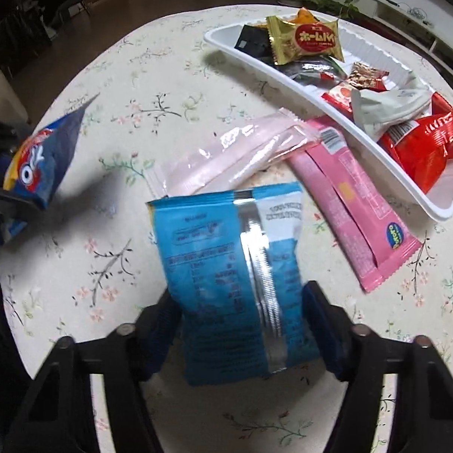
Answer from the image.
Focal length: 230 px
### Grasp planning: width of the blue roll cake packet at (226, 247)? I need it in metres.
about 0.058 metres

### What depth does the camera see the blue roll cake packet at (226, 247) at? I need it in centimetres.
about 9.6 centimetres

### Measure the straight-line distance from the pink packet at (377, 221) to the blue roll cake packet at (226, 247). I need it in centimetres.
about 9.1 centimetres

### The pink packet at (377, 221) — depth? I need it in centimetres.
about 11.9 centimetres

